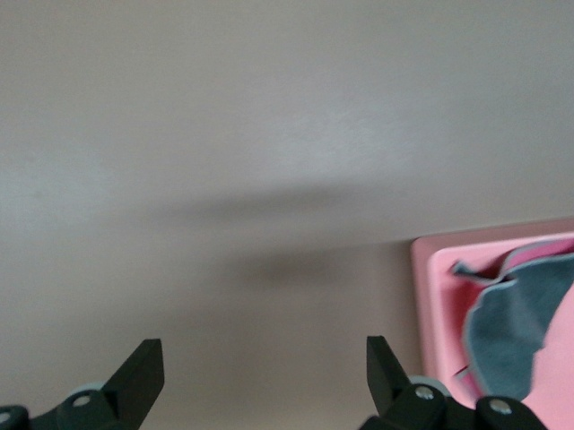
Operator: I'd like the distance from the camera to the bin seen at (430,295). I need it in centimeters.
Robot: It's about 37.5cm away.
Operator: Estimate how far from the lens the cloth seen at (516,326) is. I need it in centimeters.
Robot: Estimated at 40.2cm.
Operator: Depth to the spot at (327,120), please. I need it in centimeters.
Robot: Somewhere near 40.7cm.
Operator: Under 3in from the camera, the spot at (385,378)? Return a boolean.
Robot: False
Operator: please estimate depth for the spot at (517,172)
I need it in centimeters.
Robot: It's roughly 39.6cm from the lens.
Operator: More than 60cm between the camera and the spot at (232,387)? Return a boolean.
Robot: False
